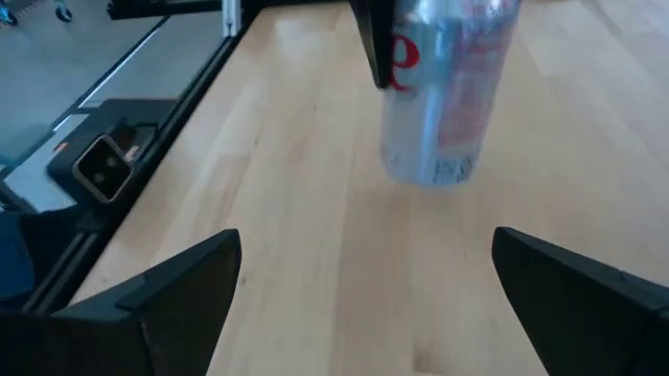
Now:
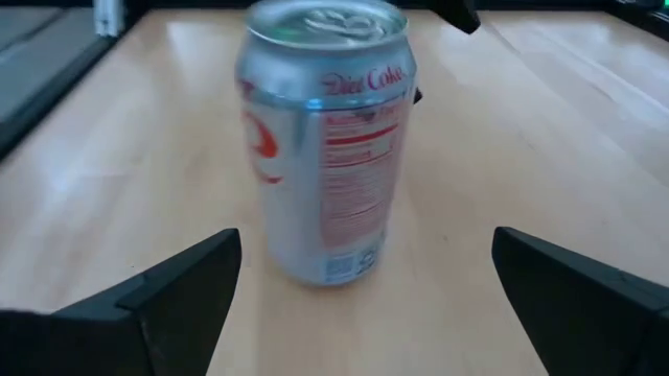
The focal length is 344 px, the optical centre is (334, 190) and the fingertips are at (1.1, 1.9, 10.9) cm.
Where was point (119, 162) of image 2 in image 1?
[245, 144]
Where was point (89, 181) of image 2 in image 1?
[224, 159]
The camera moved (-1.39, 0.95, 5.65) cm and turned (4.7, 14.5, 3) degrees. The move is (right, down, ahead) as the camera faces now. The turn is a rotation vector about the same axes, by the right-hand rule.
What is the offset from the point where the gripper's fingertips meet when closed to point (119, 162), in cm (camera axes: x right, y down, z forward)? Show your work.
Same point in image 1: (245, 144)
Lens distortion: small, but there's too little parallax to triangulate reliably
Depth ≈ 25.1 cm
Right of the camera = (x − centre x) × depth ÷ focal length = (119 − 334) × 25.1 ÷ 344 = -15.7 cm
Down from the camera = (y − centre y) × depth ÷ focal length = (162 − 190) × 25.1 ÷ 344 = -2.0 cm
From the fingertips = (right, down, depth) − fingertips = (-15.7, -2.0, 25.1) − (1.1, 1.9, 10.9) = (-16.8, -3.9, 14.2) cm
Is that point where the fingertips would close? no
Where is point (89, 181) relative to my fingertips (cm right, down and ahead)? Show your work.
Same point in image 1: (224, 159)
Lens distortion: small, but there's too little parallax to triangulate reliably
Depth ≈ 23.5 cm
Right of the camera ≈ -17.0 cm
Down from the camera ≈ -0.7 cm
From the fingertips = (right, down, depth) − fingertips = (-17.0, -0.7, 23.5) − (1.1, 1.9, 10.9) = (-18.1, -2.6, 12.6) cm
Is that point where the fingertips would close? no
